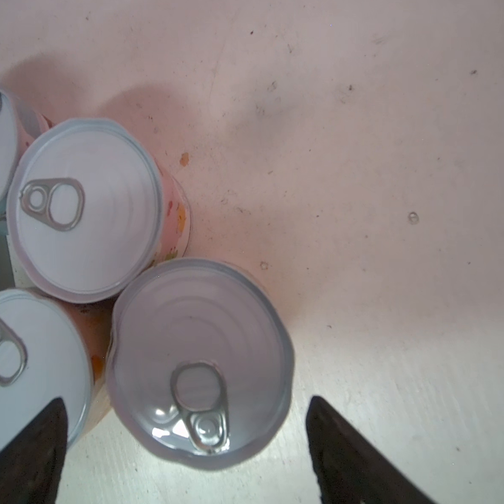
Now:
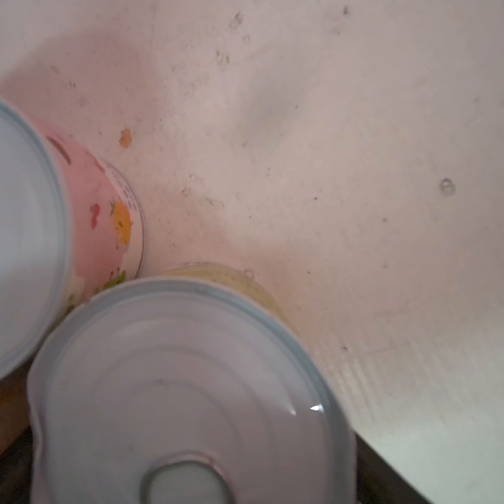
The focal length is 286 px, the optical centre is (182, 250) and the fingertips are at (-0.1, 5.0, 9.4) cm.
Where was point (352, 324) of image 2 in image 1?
[337, 309]
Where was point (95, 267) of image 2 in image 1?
[165, 242]
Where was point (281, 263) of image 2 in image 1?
[289, 259]
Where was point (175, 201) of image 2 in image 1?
[215, 207]
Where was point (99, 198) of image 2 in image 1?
[173, 198]
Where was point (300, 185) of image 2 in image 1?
[307, 205]
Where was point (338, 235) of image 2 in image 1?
[332, 243]
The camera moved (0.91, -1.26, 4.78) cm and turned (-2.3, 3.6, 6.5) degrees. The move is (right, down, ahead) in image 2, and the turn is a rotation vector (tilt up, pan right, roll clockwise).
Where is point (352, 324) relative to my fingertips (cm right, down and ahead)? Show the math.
In image 1: (337, 309)
Lens distortion: small
Without the rotation = (337, 309) rotated by (2.3, -3.6, -6.5) degrees = (318, 279)
Parallax in y = 279 − 324 = -45 px
Pixels from centre = 279 − 250 = 29 px
Depth = (focal length × move down − pixels from centre × move ahead) / parallax = (286 × (-1.26) − 29 × 4.78) / (-45) = (-360.36 − 138.62) / (-45) = -498.98 / (-45) = 11.1 cm
Right of the camera ≈ 6.7 cm
Down from the camera ≈ 2.7 cm
Offset = (right, down, depth) − fingertips = (6.7, 2.7, 11.1) − (-0.1, 5.0, 9.4) = (6.8, -2.3, 1.7) cm
Between the fingers? no
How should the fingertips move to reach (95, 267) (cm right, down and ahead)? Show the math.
In image 1: (165, 242)
Lens distortion: small
Without the rotation = (165, 242) rotated by (2.3, -3.6, -6.5) degrees = (145, 233)
Parallax in x = 145 − 95 = 50 px
Pixels from centre = 145 − 182 = -37 px
Depth = (focal length × move right − pixels from centre × move ahead) / parallax = (286 × 0.91 − (-37) × 4.78) / 50 = (260.26 − (-176.86)) / 50 = 437.12 / 50 = 8.7 cm
Right of the camera = (x − centre x) × depth / focal length = (95 − 182) × 8.7 / 286 = -2.6 cm
Down from the camera = (y − centre y) × depth / focal length = (267 − 250) × 8.7 / 286 = 0.5 cm
Offset = (right, down, depth) − fingertips = (-2.6, 0.5, 8.7) − (-0.1, 5.0, 9.4) = (-2.5, -4.5, -0.7) cm
Between the fingers? no
